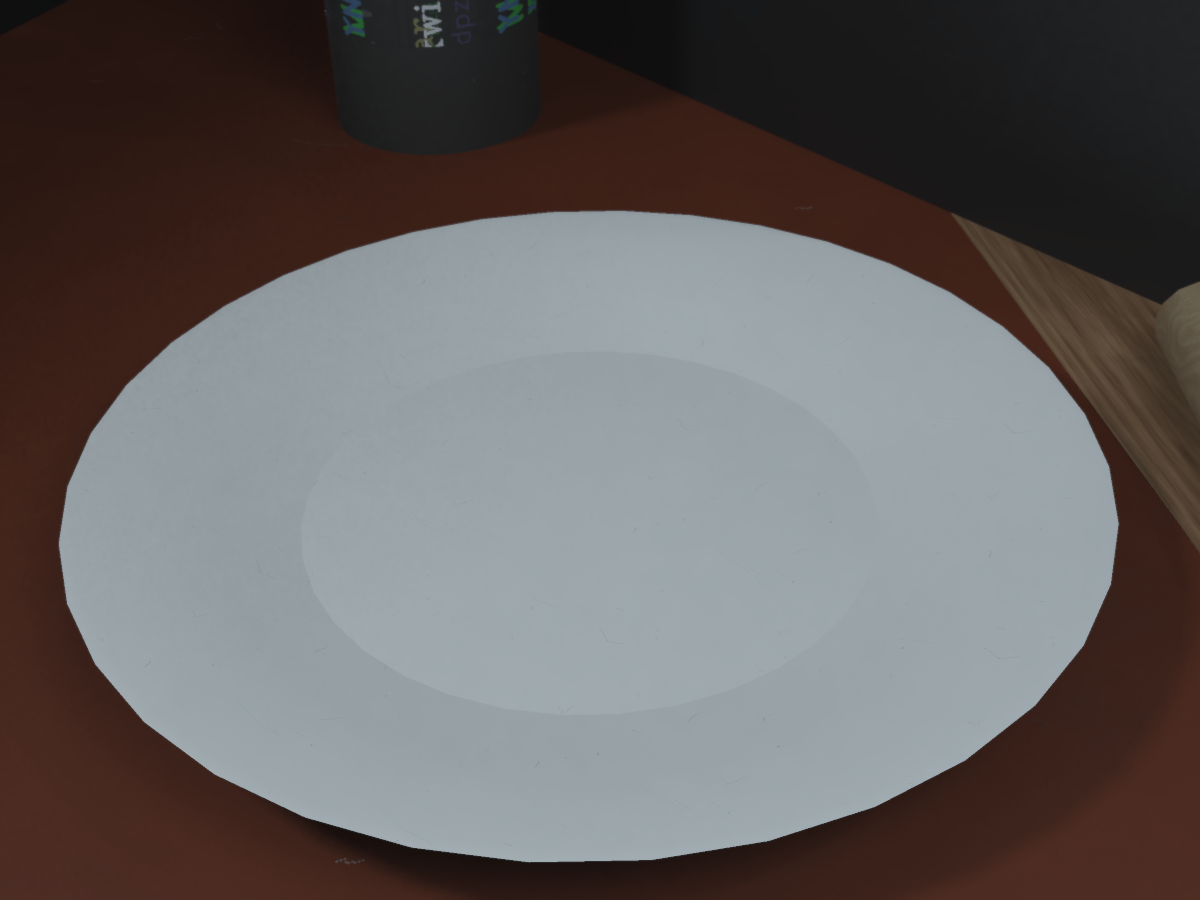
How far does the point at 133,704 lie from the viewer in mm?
301

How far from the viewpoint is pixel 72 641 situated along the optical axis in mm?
346

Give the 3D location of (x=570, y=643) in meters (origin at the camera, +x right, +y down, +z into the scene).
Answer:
(-0.006, 0.043, 0.337)

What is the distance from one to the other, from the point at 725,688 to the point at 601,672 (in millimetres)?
27

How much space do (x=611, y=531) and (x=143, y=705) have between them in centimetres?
11.9

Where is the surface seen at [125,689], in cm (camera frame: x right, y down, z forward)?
(-9.4, 4.8, 30.4)

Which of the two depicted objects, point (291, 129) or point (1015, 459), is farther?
point (291, 129)

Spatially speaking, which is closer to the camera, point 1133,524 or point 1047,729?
point 1047,729

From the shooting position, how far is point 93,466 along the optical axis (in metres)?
0.365

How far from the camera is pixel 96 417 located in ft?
1.370

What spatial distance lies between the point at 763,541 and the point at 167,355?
0.164 metres

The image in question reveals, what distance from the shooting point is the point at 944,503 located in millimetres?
367

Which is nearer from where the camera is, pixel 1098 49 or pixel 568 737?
pixel 568 737

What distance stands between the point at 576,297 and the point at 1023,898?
0.221 m

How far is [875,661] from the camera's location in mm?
324

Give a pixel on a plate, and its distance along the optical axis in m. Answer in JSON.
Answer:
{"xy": [588, 536], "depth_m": 0.367}

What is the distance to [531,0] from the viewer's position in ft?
1.774

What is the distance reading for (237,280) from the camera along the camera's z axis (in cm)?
47.6
